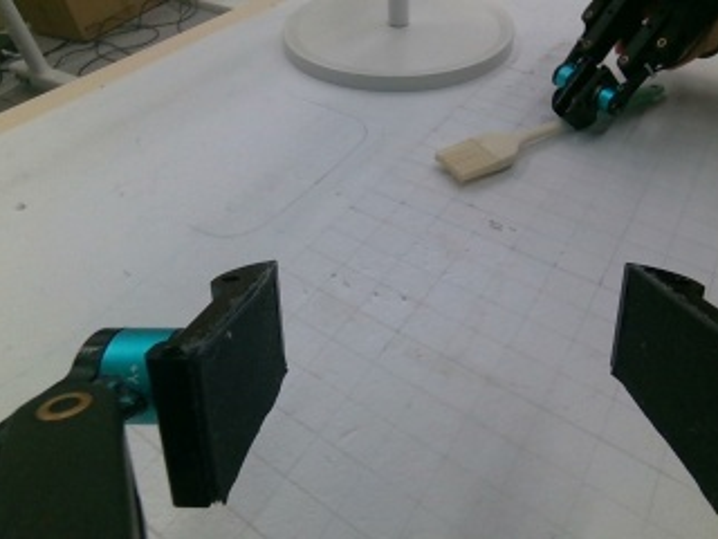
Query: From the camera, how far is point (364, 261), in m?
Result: 0.258 m.
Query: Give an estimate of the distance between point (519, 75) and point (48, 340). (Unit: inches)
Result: 14.4 in.
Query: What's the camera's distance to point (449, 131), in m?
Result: 0.336 m.
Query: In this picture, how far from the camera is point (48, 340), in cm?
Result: 24.0 cm.
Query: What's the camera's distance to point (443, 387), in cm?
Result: 20.5 cm.
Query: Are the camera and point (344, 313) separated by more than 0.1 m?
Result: Yes.
